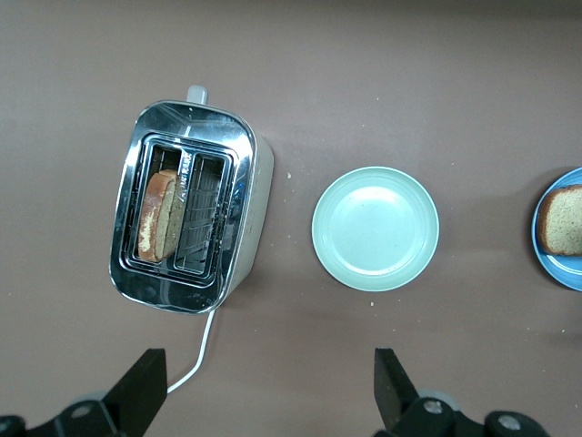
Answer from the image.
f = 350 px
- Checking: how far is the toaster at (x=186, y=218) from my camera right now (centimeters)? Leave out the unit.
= 43.3
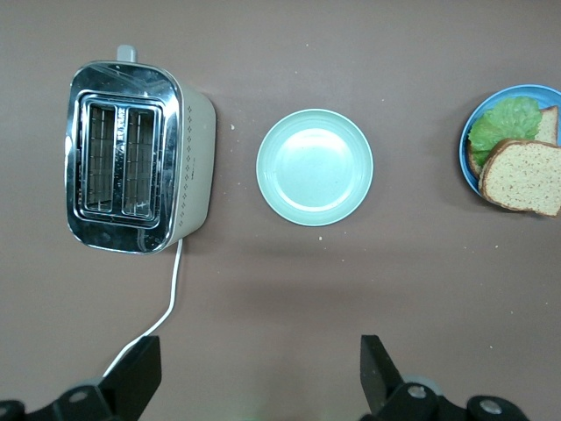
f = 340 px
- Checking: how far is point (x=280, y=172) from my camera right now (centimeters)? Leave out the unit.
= 60.3
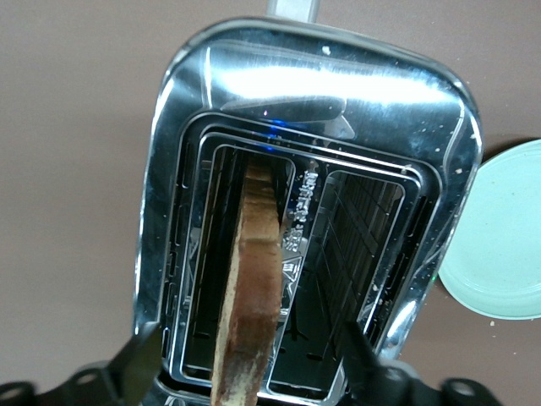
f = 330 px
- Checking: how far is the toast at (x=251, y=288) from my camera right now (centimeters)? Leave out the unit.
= 12.5
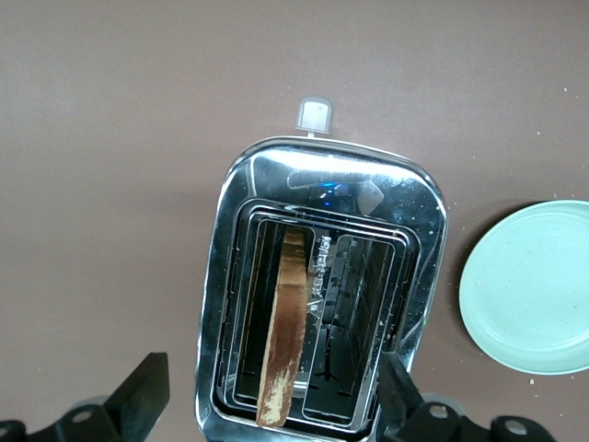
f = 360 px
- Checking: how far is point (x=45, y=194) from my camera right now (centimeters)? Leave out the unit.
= 43.8
